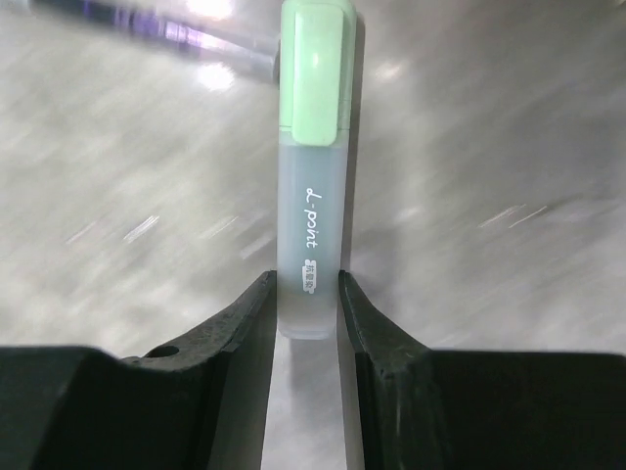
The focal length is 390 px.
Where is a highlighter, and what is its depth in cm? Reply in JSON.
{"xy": [318, 28], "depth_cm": 11.3}
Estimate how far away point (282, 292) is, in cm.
13.9
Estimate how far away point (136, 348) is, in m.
0.172
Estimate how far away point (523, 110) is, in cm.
13.2
